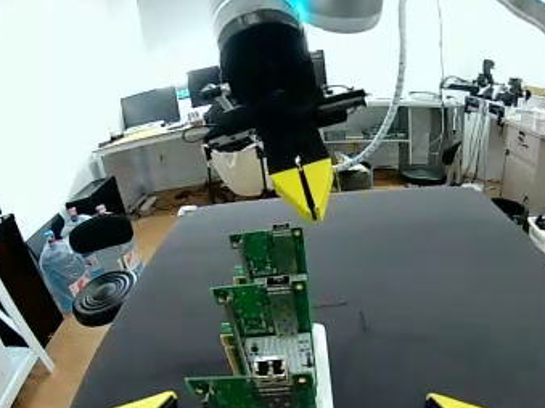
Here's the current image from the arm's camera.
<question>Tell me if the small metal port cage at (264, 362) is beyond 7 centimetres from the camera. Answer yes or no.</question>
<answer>yes</answer>
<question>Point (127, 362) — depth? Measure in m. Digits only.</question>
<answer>0.354</answer>
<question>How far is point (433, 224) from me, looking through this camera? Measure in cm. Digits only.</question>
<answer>56.3</answer>
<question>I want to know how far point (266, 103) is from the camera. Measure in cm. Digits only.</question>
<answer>27.1</answer>
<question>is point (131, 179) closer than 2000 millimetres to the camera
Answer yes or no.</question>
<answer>no</answer>
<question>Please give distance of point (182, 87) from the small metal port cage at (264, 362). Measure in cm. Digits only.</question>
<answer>319.1</answer>
